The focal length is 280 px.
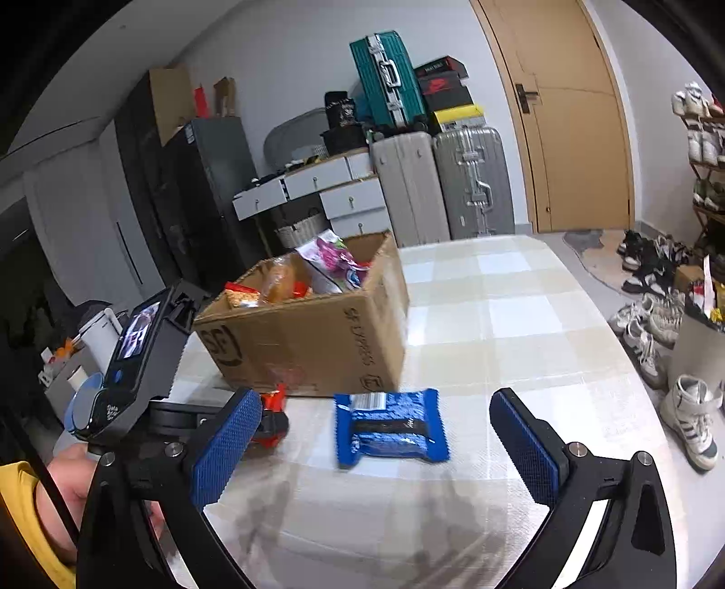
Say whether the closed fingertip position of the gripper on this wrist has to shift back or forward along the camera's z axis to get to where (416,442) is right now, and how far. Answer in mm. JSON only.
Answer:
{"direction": "forward", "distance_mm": 51}

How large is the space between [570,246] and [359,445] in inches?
82.90

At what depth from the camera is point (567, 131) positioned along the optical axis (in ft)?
4.866

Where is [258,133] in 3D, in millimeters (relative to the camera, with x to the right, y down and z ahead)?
(-1099, -1683, 2031)

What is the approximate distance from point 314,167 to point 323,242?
67.38 inches

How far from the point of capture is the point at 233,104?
72.65 inches

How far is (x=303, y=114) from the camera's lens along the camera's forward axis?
5.895 ft

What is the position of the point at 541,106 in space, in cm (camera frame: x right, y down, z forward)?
(130.6, -164.4, 144.0)

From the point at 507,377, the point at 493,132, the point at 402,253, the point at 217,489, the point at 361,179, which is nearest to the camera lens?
the point at 217,489

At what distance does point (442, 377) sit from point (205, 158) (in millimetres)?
2354

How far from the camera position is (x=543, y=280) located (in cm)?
35.1

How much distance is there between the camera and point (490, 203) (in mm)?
1486

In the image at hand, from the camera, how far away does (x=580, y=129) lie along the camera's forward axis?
1431 millimetres

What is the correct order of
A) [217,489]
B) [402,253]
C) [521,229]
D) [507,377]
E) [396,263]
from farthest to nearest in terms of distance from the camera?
1. [521,229]
2. [402,253]
3. [396,263]
4. [507,377]
5. [217,489]

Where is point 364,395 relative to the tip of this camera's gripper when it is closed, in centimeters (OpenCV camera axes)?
(-1.1, 3.1, 9.7)

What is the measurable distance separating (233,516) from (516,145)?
2461 mm

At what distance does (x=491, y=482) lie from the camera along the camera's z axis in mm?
152

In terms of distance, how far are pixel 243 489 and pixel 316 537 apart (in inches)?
3.35

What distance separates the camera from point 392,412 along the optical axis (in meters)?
0.203

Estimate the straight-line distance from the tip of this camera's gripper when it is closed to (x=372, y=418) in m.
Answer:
0.084

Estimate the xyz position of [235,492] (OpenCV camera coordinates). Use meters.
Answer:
(-0.122, 0.155, 0.182)

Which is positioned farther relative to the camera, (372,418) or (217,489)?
(372,418)

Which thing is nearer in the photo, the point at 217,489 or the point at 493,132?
the point at 217,489

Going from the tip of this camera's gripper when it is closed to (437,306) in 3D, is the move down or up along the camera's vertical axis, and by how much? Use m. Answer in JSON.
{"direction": "up", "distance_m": 0.047}

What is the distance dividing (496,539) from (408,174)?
1744 millimetres

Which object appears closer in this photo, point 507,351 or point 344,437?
point 344,437

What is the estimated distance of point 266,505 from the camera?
0.555 feet
